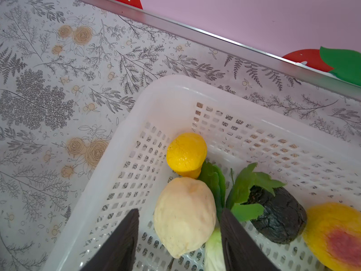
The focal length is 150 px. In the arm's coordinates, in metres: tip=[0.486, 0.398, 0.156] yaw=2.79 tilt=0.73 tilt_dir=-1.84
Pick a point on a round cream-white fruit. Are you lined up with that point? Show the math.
Round cream-white fruit: pixel (183, 211)
Spot straight below the gripper: (182, 201)
Offset right in the picture ≈ 0.000 m
Offset up in the picture ≈ -0.009 m
Picture right, in the arm's axes = (cos(yaw), sin(yaw)) = (cos(2.79), sin(2.79)) = (-0.939, 0.344)
Picture up, in the arm's axes = (-sin(yaw), cos(yaw)) = (-0.344, -0.939)
Move = offset right × picture right + offset up × picture up = 0.000 × (-0.939, 0.344) + (-0.009) × (-0.344, -0.939) = (0.003, 0.008) m
New position = tip + move = (0.486, 0.398) + (0.003, 0.008) = (0.489, 0.406) m
Distance to move = √(0.003² + 0.008²) = 0.009 m
Lined up (within 0.02 m)? 0.009 < 0.02, so yes
